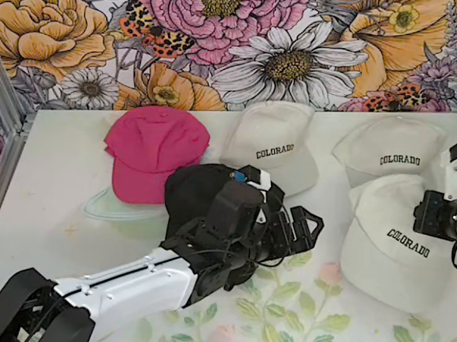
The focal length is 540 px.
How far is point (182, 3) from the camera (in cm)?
105.6
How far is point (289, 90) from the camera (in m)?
1.235
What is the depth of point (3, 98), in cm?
121.0
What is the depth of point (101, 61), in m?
1.166
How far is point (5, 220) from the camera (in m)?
1.075
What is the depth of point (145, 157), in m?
1.094
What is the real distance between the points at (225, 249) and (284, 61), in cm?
58.5
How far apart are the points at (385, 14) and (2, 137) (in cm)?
88.7
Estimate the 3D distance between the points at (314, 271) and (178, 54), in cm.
53.4
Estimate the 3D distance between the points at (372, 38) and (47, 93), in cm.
73.6
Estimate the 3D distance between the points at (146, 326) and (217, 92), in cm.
55.0
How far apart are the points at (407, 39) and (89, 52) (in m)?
0.669
